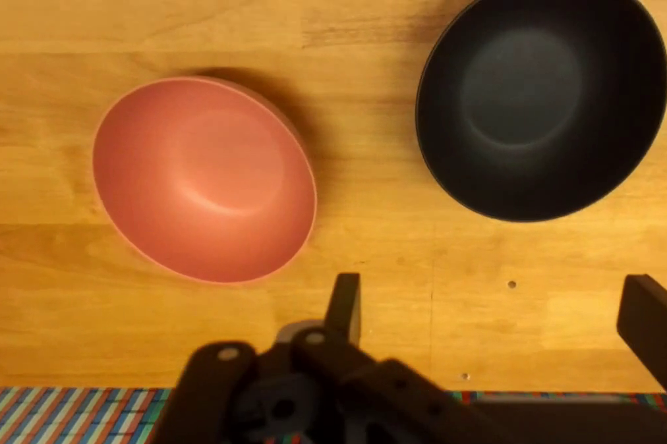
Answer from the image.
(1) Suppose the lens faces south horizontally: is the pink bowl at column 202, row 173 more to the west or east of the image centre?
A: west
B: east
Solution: B
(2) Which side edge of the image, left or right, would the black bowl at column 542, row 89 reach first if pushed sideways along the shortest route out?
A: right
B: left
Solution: A
